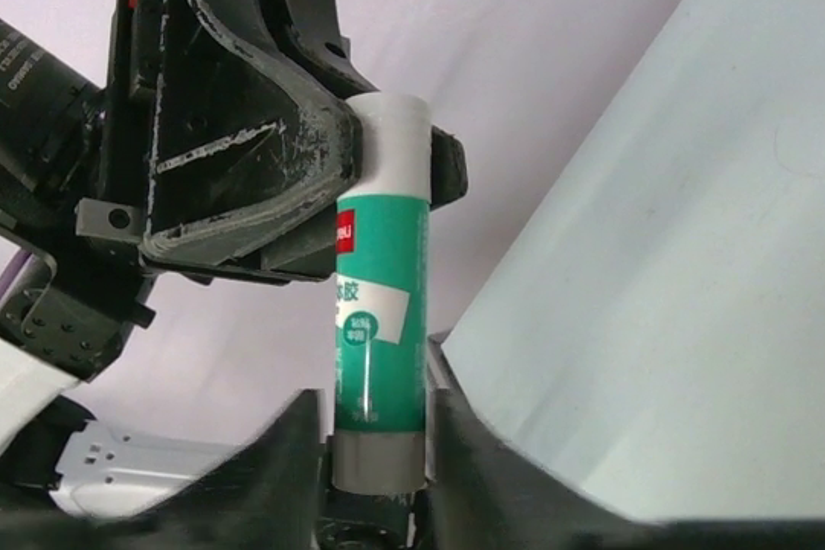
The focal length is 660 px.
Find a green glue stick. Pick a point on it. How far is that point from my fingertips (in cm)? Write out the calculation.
Where the fingertips would meet: at (374, 400), depth ≈ 14.9 cm
Green glue stick: at (383, 207), depth ≈ 12.9 cm
Ahead = object depth − fingertip depth = 12.9 − 14.9 = -2.0 cm
Right of the fingertips ≈ 0.2 cm
Down from the fingertips ≈ -4.0 cm
Distance = √(ahead² + right² + down²) = √((-2.0)² + 0.2² + (-4.0)²) = 4.5 cm
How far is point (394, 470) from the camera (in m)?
0.126
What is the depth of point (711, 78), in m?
0.535
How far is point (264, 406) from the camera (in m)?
0.809
